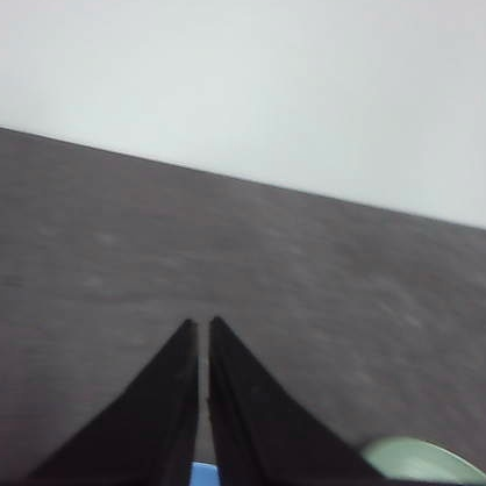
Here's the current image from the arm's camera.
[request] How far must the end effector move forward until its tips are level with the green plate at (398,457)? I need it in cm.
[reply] 27 cm
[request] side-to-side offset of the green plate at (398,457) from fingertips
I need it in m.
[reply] right 0.18 m
